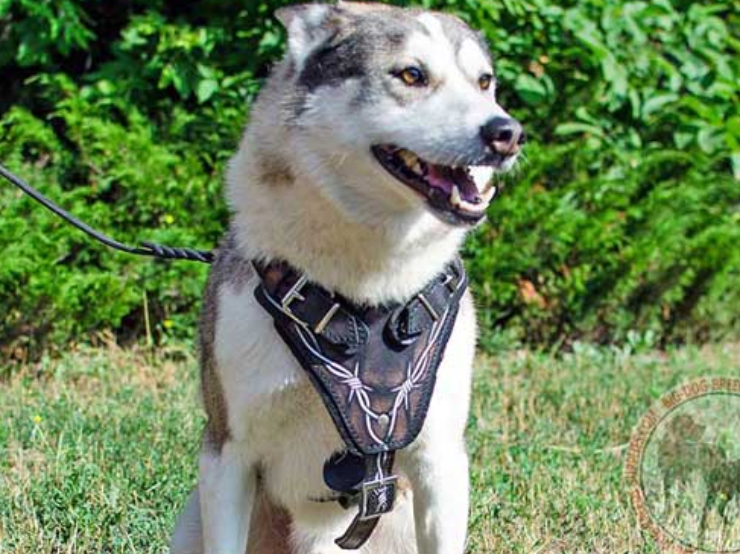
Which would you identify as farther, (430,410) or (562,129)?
(562,129)

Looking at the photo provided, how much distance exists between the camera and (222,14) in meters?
6.08

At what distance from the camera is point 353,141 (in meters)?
2.58

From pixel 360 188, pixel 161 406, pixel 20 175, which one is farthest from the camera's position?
pixel 20 175

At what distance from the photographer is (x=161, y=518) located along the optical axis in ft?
11.8

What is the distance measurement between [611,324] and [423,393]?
3.94 m

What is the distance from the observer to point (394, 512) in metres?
2.90

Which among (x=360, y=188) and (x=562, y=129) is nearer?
(x=360, y=188)

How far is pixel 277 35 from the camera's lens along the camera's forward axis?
5815 mm

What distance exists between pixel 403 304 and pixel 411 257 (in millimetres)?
108

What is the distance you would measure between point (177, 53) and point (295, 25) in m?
3.14

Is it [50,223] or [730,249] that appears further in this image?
[730,249]

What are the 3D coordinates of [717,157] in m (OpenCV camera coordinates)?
(1.88, -0.65, 6.46)

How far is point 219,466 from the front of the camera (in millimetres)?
2723

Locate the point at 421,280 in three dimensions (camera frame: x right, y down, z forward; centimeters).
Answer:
(12, 1, 274)

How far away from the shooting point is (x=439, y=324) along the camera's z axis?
107 inches

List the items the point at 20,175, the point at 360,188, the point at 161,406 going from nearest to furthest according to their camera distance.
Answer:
the point at 360,188 → the point at 161,406 → the point at 20,175

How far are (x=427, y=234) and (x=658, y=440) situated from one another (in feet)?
6.47

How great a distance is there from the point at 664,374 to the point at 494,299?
0.99 m

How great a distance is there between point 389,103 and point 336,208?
0.26 metres

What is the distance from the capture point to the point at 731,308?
687cm

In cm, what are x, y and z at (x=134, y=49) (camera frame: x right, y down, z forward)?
(-117, -114, 599)

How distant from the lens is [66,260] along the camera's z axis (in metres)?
5.71
